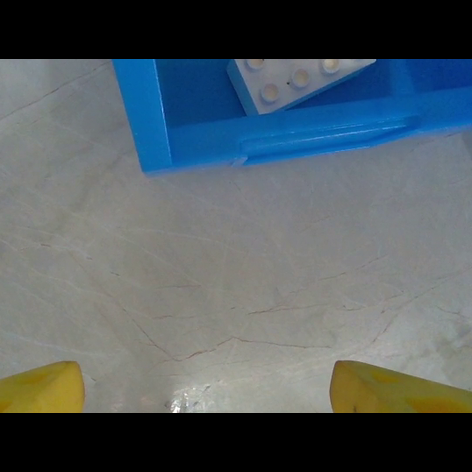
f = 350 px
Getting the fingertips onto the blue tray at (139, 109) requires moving 2.0 cm left, 6.5 cm up and 4.3 cm forward.
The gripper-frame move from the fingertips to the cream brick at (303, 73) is 4.6 cm right, 7.7 cm up and 11.2 cm forward.
